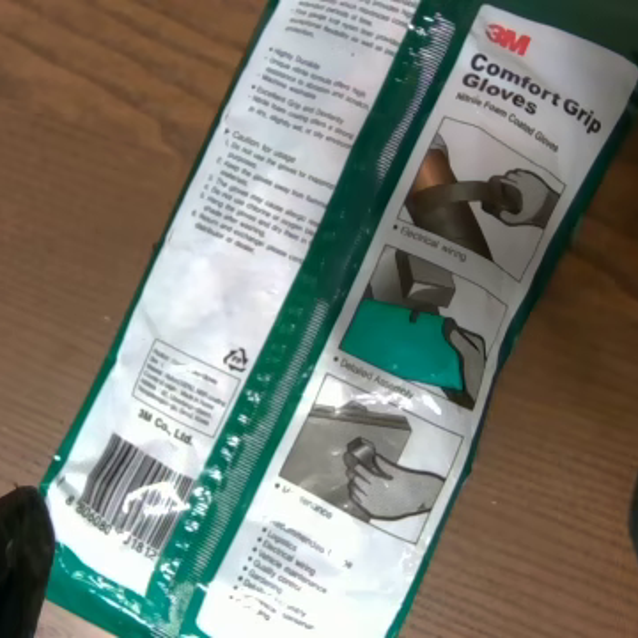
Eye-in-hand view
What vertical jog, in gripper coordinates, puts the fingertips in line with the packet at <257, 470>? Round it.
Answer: It's 5 centimeters down.
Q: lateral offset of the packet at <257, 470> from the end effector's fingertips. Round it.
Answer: Looks like 2 centimeters left.
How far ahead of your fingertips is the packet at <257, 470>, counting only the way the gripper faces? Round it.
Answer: About 8 centimeters.
